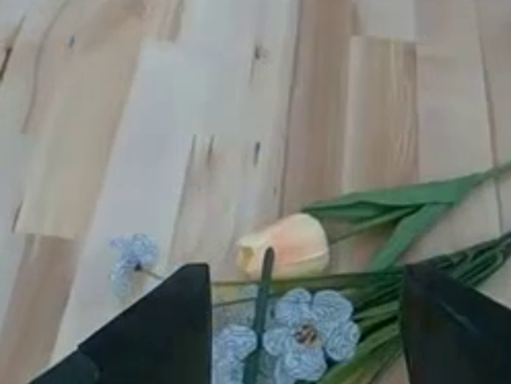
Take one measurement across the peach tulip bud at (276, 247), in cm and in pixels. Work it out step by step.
Physical size ≈ 4.4 cm
Opposite edges: (238, 252), (326, 241)
Apparent size = √((326 − 238)² + (252 − 241)²) = 89 px
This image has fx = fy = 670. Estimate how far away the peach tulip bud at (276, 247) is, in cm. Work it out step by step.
Distance from the camera = focal length × physical size ÷ apparent size = 670 × 4.4 ÷ 89 = 33.1 cm
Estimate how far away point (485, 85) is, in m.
0.428
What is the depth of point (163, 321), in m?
0.083
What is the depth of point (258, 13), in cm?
45.3
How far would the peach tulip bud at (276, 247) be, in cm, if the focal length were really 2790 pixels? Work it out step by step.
Distance from the camera = focal length × physical size ÷ apparent size = 2790 × 4.4 ÷ 89 = 137.9 cm
